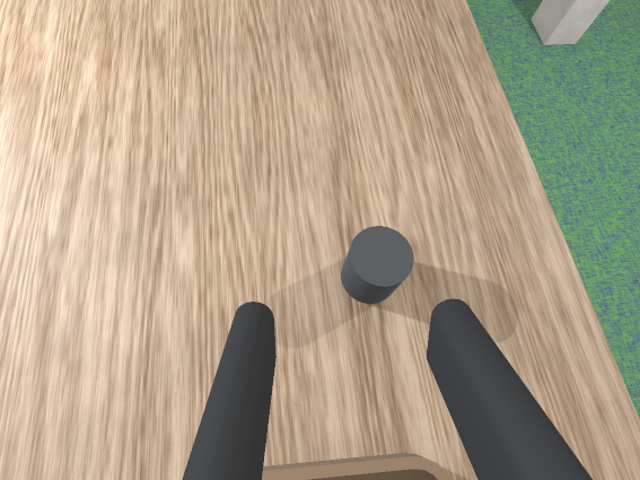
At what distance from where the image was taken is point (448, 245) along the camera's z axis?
251 millimetres

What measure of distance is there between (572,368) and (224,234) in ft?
0.730

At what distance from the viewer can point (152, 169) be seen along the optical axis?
10.10 inches

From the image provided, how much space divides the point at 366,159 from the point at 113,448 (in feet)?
0.748

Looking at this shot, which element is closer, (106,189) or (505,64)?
(106,189)

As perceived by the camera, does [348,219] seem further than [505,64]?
No

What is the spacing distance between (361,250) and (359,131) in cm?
11.6

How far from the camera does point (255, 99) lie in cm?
28.7

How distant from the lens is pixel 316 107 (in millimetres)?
288

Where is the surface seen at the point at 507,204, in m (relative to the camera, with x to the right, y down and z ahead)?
(0.129, -0.024, 0.266)

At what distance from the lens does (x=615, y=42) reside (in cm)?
133.3

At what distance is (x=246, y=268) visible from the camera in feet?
0.769

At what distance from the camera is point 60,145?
0.849 ft

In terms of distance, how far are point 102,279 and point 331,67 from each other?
0.228 meters

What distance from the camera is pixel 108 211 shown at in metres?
0.242

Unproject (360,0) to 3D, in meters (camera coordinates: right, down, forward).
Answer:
(0.036, -0.214, 0.340)
